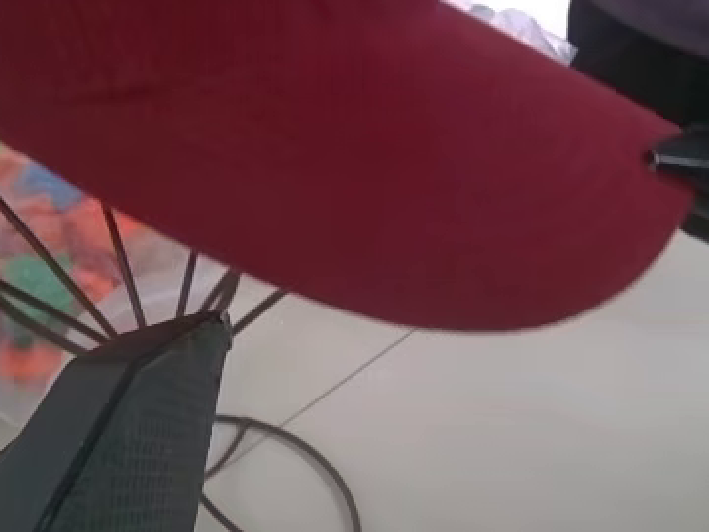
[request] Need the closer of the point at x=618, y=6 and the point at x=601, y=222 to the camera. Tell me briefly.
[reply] the point at x=601, y=222
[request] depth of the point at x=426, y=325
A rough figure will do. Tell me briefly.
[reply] Looks like 0.14 meters.
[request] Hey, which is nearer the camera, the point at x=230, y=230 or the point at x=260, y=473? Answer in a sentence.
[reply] The point at x=230, y=230 sits closer.
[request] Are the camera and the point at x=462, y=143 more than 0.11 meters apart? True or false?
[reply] True.
